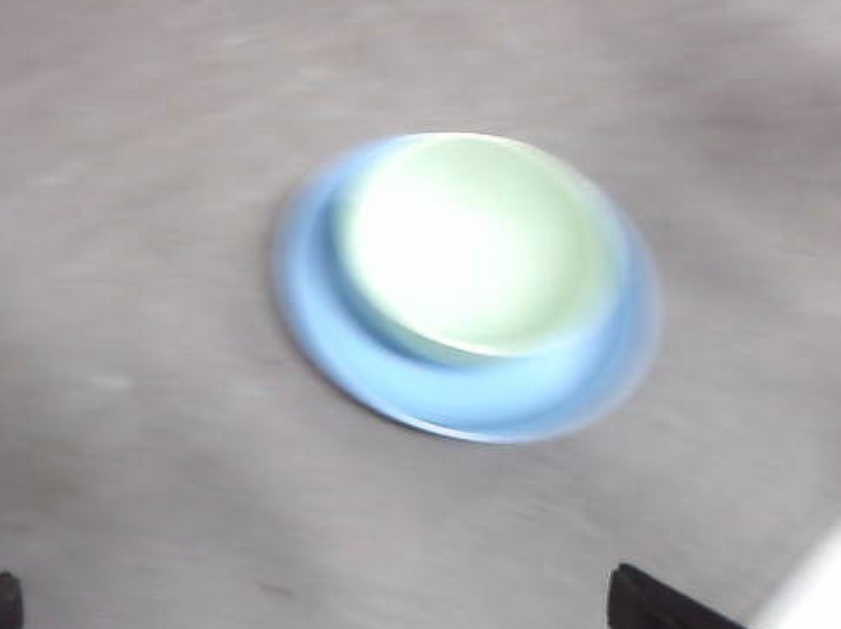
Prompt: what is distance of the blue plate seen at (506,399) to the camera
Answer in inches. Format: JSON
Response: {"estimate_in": 16.3}

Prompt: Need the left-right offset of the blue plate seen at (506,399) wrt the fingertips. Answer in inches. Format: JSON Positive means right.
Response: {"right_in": 3.8}

